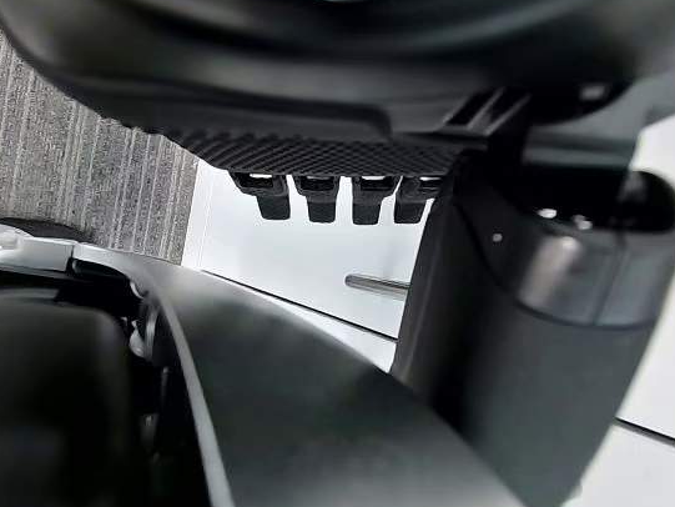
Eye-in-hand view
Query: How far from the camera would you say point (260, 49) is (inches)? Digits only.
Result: 1.8
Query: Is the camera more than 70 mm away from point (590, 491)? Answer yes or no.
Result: Yes
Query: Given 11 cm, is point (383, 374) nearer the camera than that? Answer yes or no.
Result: Yes
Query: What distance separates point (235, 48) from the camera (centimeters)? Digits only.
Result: 4.5
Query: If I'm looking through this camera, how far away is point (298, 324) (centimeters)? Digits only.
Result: 7.1
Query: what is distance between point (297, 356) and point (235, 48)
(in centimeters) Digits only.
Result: 4.4
